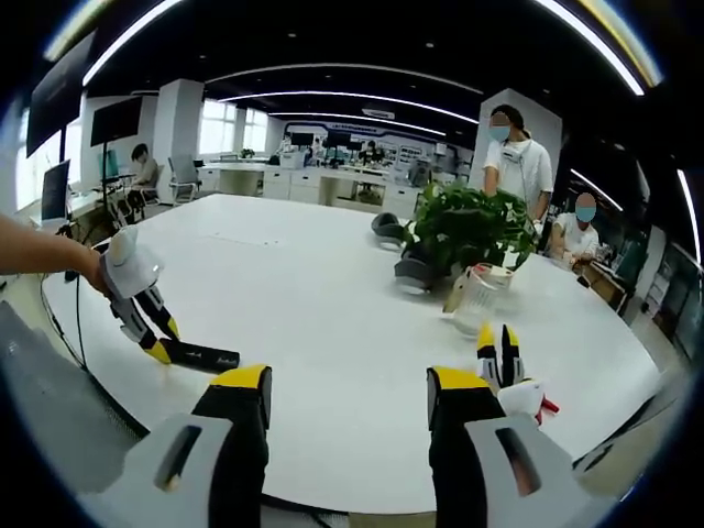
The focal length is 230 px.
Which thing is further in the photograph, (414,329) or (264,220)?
(264,220)

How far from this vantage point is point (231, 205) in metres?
1.04

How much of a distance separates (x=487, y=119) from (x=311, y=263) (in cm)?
301.0

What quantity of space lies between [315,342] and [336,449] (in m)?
0.18

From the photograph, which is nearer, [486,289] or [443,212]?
[486,289]

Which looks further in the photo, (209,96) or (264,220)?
(209,96)

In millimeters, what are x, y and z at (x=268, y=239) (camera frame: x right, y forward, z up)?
(-261, 714, 80)

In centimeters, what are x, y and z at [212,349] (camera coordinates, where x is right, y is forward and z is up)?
(-20.4, 28.6, -12.7)

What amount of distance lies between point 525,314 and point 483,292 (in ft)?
1.03

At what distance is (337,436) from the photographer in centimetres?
22.3

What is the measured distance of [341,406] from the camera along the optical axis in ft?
0.87

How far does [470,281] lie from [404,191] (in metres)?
2.35

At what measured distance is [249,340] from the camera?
34.0cm

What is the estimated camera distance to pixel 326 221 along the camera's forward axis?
959mm

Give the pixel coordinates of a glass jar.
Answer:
[473,298]

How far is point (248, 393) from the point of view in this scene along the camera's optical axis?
81mm

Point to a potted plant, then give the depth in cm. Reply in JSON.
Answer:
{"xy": [468, 226], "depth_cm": 47.8}

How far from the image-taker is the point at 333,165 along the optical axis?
4685 mm

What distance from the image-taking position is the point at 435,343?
1.290 ft
